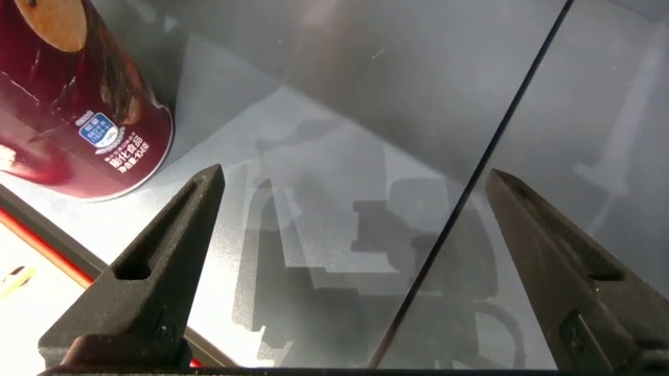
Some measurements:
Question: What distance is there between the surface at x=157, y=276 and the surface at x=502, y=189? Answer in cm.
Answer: around 10.0 cm

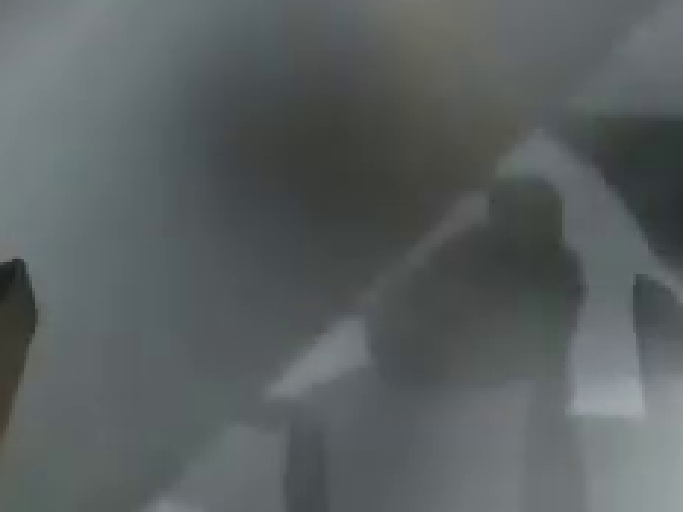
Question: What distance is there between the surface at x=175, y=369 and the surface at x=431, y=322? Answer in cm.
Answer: around 6.7 cm

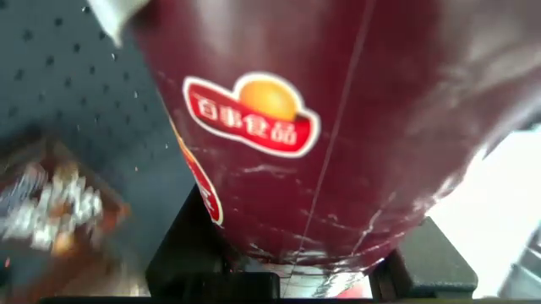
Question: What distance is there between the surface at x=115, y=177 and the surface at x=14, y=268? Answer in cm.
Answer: around 13.5 cm

